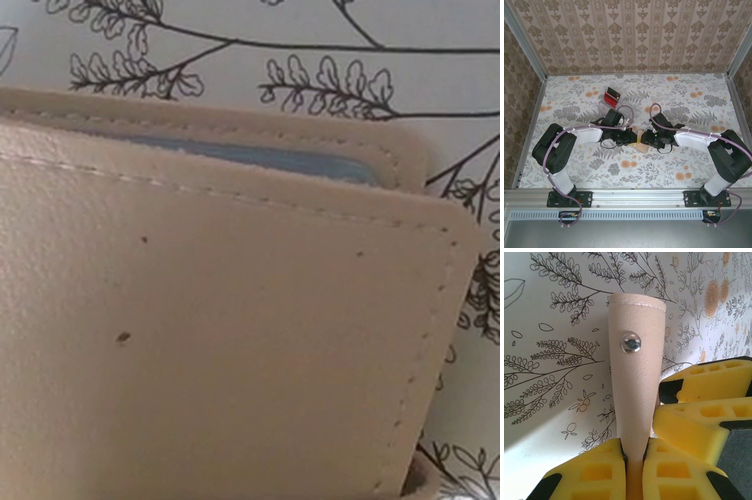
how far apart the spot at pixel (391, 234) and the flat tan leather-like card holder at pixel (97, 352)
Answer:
roughly 3.4 cm
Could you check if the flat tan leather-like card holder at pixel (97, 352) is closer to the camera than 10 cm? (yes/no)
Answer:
yes
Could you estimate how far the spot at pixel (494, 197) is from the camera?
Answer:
roughly 9.7 cm
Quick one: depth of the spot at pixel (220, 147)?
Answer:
roughly 9.7 cm
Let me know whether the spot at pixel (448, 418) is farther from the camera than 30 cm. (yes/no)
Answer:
no
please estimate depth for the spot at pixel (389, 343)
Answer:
roughly 8.5 cm
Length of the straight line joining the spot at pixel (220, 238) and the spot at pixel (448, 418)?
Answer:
roughly 4.5 cm
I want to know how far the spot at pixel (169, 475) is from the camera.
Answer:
roughly 8.8 cm
